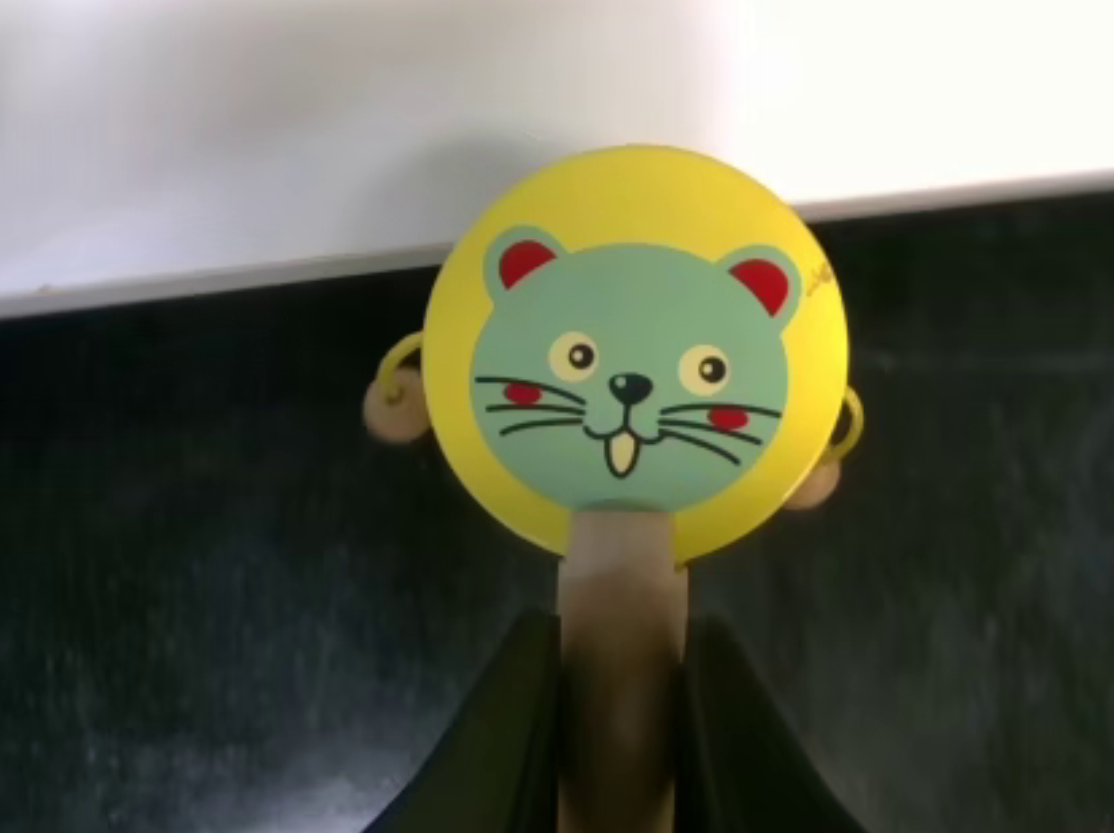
breadth of the yellow rattle drum at (637,351) ... 2.0 in
